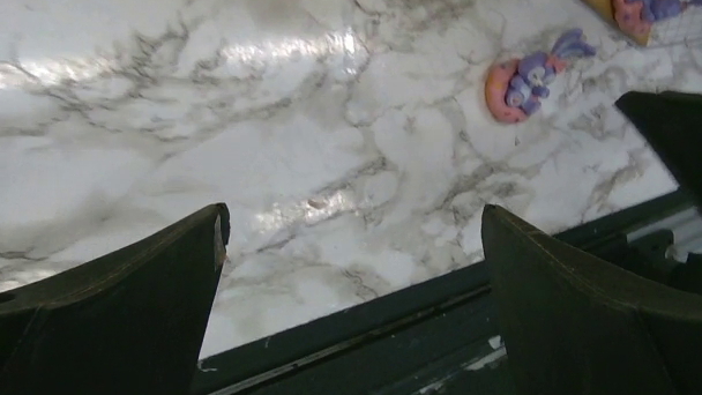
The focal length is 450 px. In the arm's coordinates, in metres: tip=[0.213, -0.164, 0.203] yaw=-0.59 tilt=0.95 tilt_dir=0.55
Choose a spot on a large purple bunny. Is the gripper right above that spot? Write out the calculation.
Large purple bunny: pixel (537, 71)
Spot straight below the gripper: (223, 173)
Offset right in the picture ≈ 0.259 m
Offset up in the picture ≈ 0.084 m
Picture right, in the arm's axes = (cos(yaw), sin(yaw)) = (cos(-0.59), sin(-0.59)) = (0.831, -0.556)
Picture up, in the arm's axes = (-sin(yaw), cos(yaw)) = (0.556, 0.831)
Move = offset right × picture right + offset up × picture up = 0.259 × (0.831, -0.556) + 0.084 × (0.556, 0.831) = (0.262, -0.074) m
Target = tip + move = (0.213, -0.164) + (0.262, -0.074) = (0.475, -0.238) m
Distance to move = √(0.262² + (-0.074)²) = 0.272 m
Lined up (within 0.02 m)? 0.272 ≥ 0.02, so no
